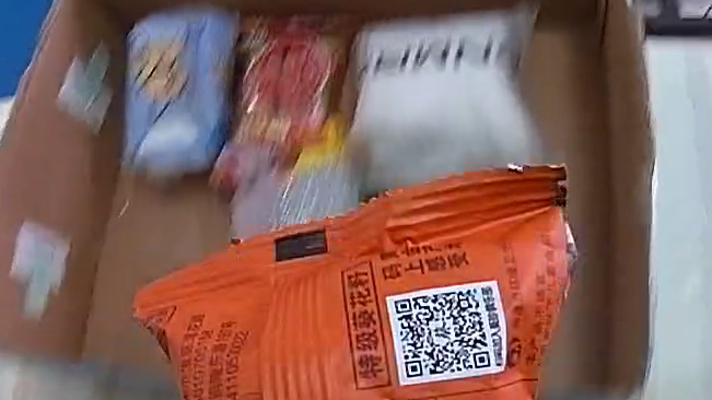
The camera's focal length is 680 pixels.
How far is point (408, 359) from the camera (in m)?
0.093
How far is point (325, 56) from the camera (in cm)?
39.1
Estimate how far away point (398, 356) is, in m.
0.093
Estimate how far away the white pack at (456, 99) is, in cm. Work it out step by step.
Real span ≈ 8.5 cm
Endpoints: (354, 111), (521, 93)
Span in pixels = √((521 - 354)² + (111 - 93)²) = 168 px
Distance = focal length · real span / span in pixels = 680 · 8.5 / 168 = 34.4 cm
